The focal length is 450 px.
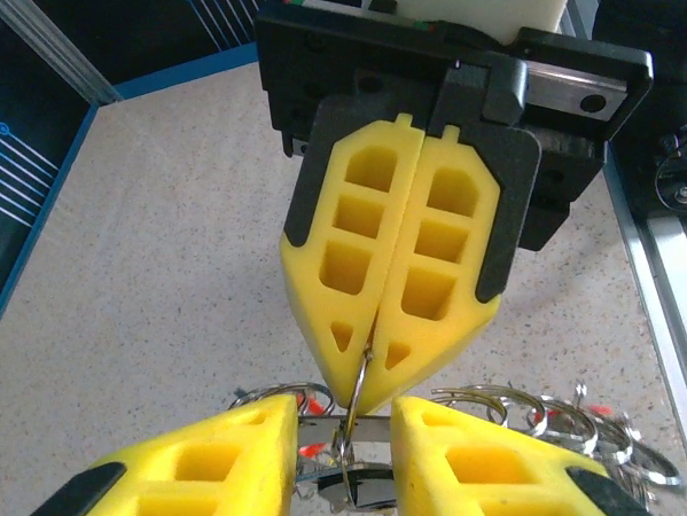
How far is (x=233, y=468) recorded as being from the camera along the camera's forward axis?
2.50 inches

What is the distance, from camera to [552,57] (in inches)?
4.50

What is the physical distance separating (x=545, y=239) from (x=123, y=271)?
50.4 centimetres

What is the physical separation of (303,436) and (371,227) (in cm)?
5.1

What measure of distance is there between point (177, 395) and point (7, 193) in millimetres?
450

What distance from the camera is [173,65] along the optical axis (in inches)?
29.36

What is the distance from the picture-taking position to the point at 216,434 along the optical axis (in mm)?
73

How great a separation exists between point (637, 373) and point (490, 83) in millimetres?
290

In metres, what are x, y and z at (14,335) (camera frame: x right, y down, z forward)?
(-0.405, 0.095, 0.539)

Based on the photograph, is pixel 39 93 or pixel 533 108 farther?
pixel 39 93

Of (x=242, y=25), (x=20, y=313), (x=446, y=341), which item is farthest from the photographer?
(x=242, y=25)

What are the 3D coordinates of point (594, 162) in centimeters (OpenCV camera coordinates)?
(7.1, -2.7, 12.6)

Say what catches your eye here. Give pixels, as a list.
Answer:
- thin keyring (356, 388)

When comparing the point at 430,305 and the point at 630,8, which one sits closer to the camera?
the point at 430,305

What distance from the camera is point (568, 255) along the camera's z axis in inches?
14.28

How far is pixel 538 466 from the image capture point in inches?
2.51

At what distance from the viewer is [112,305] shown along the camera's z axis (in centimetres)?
50.7

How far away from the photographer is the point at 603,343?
0.323 metres
